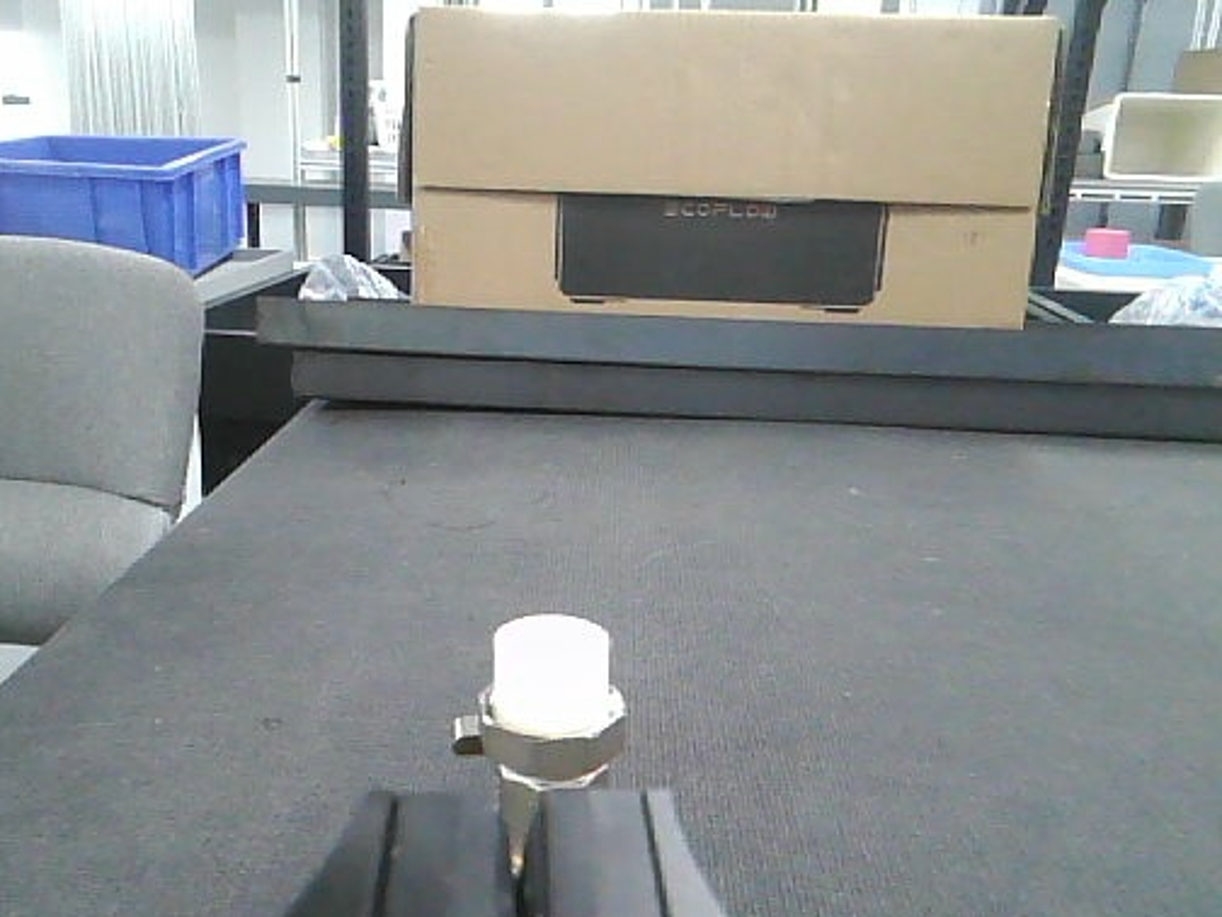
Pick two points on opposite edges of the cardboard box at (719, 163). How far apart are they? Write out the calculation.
True size ≈ 52.2 cm
Edges: (406, 154), (1043, 174)
Size in pixels = √((1043 - 406)² + (174 - 154)²) = 637 px
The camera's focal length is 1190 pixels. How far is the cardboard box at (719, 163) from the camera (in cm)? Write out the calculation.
Depth = focal length · true size / size in pixels = 1190 · 52.2 / 637 = 97.5 cm
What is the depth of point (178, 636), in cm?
53.3
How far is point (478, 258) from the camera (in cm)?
101.5
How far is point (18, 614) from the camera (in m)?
1.314
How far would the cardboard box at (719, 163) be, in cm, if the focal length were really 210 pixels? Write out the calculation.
Depth = focal length · true size / size in pixels = 210 · 52.2 / 637 = 17.2 cm
